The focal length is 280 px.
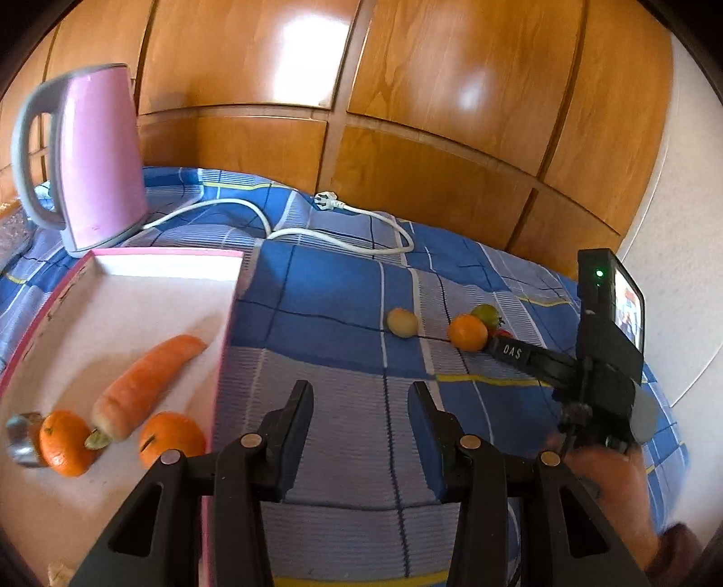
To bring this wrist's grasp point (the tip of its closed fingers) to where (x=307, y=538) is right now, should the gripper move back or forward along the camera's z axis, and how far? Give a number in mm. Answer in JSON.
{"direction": "back", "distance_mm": 24}

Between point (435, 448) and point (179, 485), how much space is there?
0.242 ft

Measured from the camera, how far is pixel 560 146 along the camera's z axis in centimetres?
35.0

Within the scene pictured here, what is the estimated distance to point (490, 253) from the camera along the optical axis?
0.442m

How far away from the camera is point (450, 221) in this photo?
0.470 metres

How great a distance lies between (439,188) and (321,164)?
0.671 feet

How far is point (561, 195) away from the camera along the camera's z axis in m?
0.420

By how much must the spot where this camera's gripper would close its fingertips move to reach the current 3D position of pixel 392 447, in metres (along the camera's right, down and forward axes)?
(0.021, 0.051, 0.033)

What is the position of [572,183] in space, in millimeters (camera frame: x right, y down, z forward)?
(439, -270, 395)

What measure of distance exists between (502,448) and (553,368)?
8.8 cm

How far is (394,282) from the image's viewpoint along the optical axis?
29.1 cm

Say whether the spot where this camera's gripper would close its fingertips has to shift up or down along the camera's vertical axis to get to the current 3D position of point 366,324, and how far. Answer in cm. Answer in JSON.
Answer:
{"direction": "up", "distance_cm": 2.5}

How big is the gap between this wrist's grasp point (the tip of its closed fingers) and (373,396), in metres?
0.067

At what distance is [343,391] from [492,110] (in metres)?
0.475

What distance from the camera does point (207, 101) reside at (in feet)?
0.977

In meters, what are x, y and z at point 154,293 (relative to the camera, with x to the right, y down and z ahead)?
(-0.185, -0.019, 0.201)

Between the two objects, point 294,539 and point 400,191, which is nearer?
point 294,539

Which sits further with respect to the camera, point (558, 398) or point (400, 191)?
point (400, 191)

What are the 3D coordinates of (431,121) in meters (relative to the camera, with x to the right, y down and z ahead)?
(0.115, -0.305, 0.350)

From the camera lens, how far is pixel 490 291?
0.353m

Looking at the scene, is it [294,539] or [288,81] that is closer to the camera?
[294,539]

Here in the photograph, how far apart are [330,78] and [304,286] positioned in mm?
329

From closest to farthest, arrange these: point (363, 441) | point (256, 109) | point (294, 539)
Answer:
point (294, 539) → point (363, 441) → point (256, 109)

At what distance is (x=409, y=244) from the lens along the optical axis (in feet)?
1.230

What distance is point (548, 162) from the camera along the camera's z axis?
377mm

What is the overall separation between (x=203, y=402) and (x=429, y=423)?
0.445 feet

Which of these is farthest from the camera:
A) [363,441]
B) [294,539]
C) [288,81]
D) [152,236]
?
[288,81]
